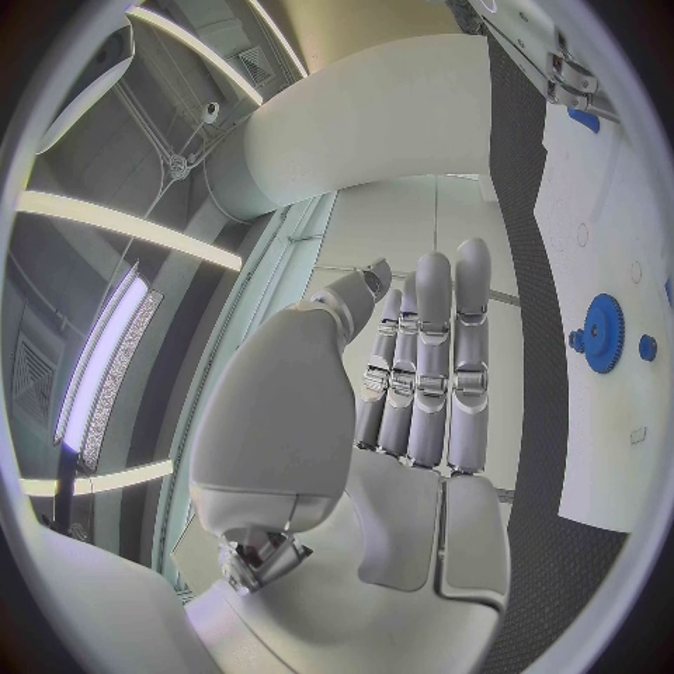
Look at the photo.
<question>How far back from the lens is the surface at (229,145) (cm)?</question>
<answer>About 114.9 cm.</answer>
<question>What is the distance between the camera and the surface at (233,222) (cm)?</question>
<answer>Estimated at 178.9 cm.</answer>
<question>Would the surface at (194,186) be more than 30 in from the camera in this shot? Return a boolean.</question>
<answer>true</answer>
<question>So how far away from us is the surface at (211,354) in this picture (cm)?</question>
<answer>That's 141.4 cm.</answer>
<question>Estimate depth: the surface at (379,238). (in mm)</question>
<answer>Maybe 1389 mm.</answer>
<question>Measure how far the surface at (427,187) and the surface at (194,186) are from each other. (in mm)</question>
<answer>2247 mm or so.</answer>
